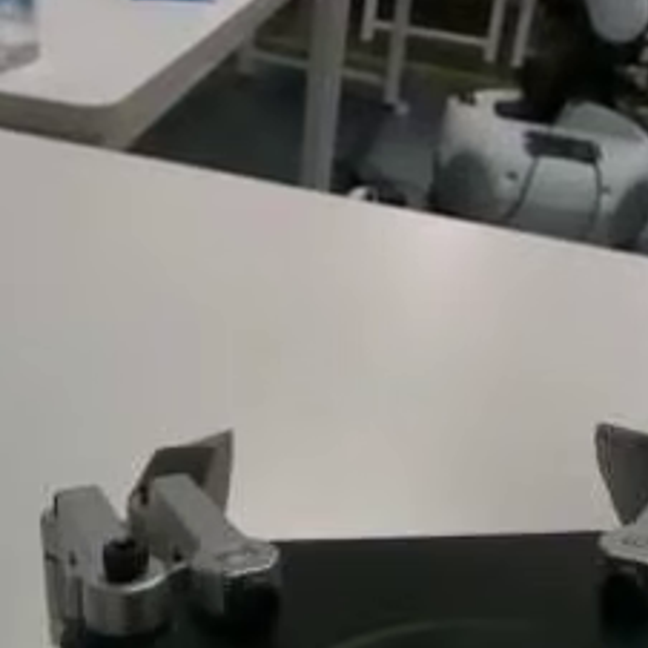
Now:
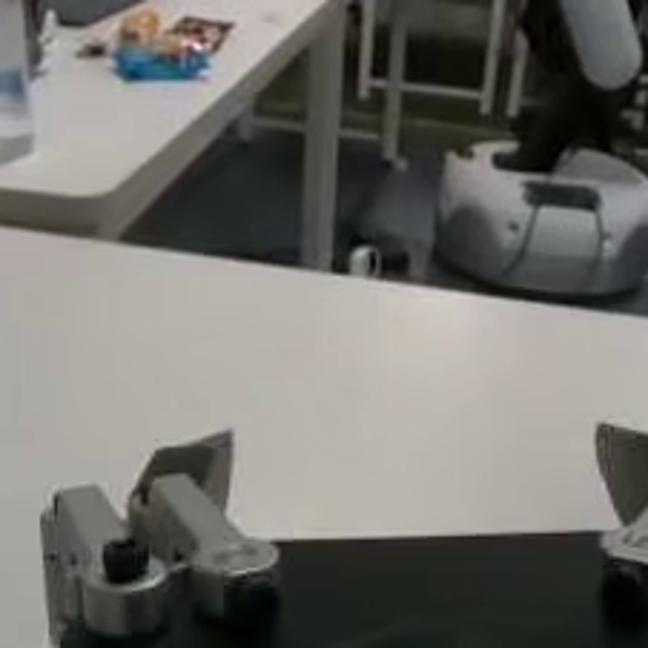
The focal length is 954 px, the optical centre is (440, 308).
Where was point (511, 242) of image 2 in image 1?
[509, 190]
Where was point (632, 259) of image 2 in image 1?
[629, 215]
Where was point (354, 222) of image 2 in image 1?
[351, 162]
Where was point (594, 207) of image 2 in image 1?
[595, 161]
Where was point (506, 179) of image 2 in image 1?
[507, 127]
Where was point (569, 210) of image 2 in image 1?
[568, 162]
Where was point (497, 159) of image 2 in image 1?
[499, 107]
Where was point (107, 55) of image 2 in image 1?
out of view
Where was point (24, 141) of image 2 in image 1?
[29, 49]
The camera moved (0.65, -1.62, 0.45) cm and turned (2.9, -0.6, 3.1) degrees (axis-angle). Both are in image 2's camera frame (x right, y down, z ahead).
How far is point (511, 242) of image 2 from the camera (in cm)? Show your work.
In image 1: (509, 190)
Lens distortion: small
Without the rotation = (509, 190) rotated by (-2.9, 0.6, -3.1) degrees = (514, 235)
Parallax in y = 235 − 242 = -7 px, too small to triangulate
Estimated depth ≈ 219.0 cm
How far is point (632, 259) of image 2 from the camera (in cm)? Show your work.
In image 1: (629, 215)
Lens distortion: small
Without the rotation = (629, 215) rotated by (-2.9, 0.6, -3.1) degrees = (635, 253)
Parallax in y = 253 − 259 = -6 px, too small to triangulate
Estimated depth ≈ 228.9 cm
